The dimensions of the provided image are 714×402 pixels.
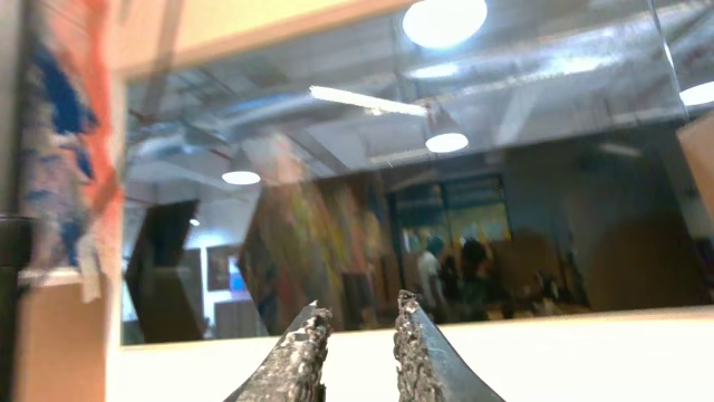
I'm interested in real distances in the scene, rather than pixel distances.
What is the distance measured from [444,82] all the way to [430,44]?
12.3 cm

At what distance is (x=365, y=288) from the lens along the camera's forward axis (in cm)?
99.5

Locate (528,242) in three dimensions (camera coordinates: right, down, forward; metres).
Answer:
(0.440, 0.109, 0.909)

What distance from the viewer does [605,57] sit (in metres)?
0.922

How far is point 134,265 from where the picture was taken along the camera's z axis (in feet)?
3.769

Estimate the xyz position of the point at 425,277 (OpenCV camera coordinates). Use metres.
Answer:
(0.191, 0.207, 0.961)

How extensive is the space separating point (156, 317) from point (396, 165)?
86.2cm

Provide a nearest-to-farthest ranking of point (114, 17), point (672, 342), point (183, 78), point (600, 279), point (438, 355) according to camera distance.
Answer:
1. point (438, 355)
2. point (672, 342)
3. point (600, 279)
4. point (114, 17)
5. point (183, 78)

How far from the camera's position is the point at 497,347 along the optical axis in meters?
0.831

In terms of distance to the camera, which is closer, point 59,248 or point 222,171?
point 59,248

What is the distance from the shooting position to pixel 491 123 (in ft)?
3.203

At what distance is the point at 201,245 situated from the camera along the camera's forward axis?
1122 mm

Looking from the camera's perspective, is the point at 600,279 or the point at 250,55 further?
the point at 250,55

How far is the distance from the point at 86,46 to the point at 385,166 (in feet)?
2.825

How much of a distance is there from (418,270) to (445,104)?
0.467 meters

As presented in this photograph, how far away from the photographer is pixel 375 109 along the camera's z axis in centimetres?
106.4

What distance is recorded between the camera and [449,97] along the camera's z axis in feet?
3.329

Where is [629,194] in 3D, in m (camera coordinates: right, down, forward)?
(0.664, -0.011, 0.863)

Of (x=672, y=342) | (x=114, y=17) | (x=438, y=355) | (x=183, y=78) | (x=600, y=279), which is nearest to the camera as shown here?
(x=438, y=355)

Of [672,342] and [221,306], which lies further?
[221,306]

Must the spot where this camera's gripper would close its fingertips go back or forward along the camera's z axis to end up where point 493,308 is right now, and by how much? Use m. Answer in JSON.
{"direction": "forward", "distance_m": 0.809}

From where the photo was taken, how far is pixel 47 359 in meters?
0.876

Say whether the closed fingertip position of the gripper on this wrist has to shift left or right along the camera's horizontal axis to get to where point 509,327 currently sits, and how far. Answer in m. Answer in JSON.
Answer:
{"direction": "right", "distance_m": 0.360}

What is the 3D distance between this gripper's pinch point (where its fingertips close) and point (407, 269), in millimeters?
907

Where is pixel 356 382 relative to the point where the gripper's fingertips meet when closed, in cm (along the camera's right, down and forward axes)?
(0.7, 41.4, 79.0)

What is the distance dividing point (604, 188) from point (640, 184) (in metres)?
0.078

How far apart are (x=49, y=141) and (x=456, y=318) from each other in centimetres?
110.2
